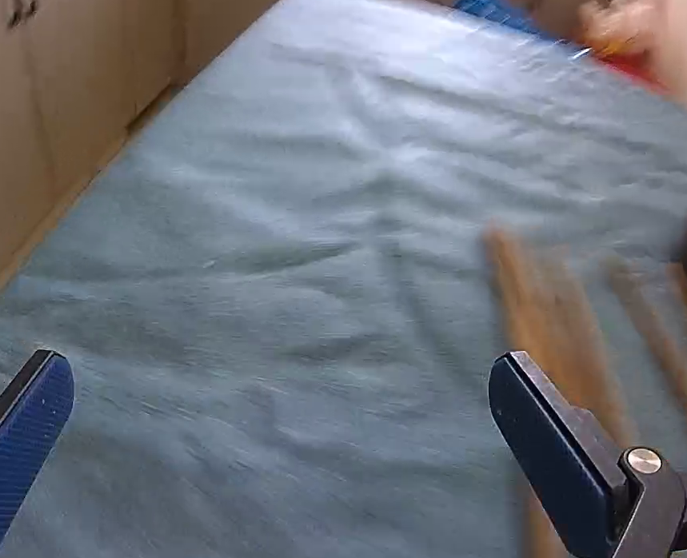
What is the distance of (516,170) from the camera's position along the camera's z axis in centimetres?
31.0

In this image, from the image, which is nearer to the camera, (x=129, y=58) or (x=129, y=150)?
(x=129, y=150)

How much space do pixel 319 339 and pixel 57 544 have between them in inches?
4.96

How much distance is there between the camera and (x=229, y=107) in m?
0.297

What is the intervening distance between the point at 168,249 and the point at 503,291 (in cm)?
16.0

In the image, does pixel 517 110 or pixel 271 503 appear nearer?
pixel 271 503

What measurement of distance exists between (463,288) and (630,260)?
0.431ft

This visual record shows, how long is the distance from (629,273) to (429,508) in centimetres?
19.4

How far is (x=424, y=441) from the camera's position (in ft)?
0.580

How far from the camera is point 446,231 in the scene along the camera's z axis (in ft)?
0.839

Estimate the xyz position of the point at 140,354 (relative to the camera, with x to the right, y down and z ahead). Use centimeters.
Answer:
(-7.6, 3.0, 17.4)

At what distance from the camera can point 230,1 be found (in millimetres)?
1360

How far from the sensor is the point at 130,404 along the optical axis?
16.0 cm

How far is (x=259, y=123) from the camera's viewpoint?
29.1 centimetres

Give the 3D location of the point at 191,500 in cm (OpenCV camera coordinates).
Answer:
(-4.7, 7.4, 14.4)

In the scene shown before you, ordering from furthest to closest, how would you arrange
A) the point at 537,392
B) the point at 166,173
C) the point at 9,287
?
the point at 166,173 > the point at 9,287 > the point at 537,392

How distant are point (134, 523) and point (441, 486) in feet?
0.343

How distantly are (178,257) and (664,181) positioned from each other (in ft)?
1.260

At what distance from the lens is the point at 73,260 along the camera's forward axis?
193mm

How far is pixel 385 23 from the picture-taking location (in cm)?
45.5

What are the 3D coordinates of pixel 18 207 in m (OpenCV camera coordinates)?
(-0.726, -0.143, 0.925)

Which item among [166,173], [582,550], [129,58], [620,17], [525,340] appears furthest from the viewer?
[129,58]

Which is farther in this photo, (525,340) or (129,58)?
(129,58)
